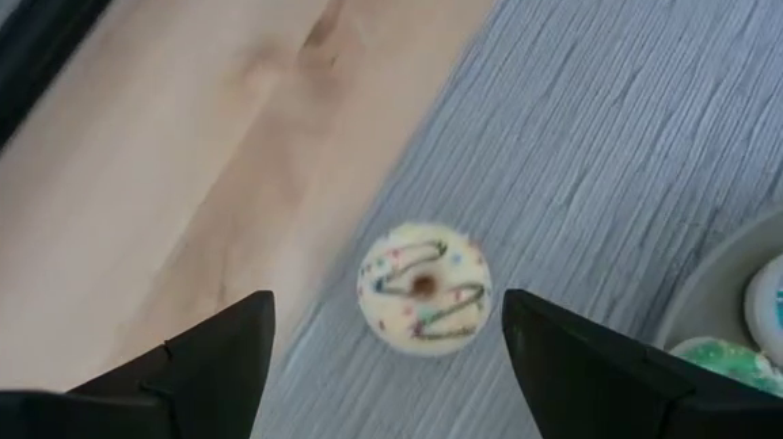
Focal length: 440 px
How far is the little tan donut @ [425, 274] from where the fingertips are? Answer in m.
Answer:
0.05 meters
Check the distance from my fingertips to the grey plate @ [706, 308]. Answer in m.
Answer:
0.13 meters
